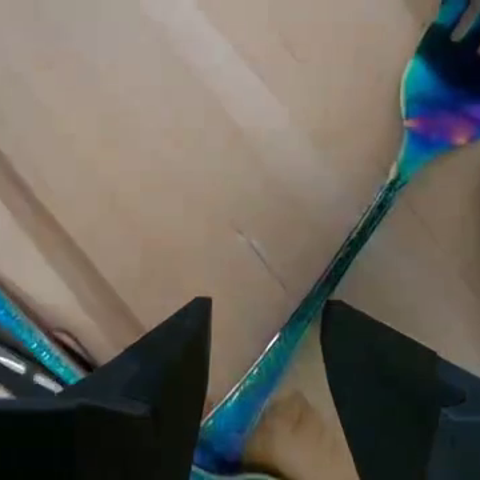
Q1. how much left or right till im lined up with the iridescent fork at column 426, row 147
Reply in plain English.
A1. Looks like 3.3 cm right.

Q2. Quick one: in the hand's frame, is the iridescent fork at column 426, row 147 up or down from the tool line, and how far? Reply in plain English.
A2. 4.3 cm up in the wrist view.

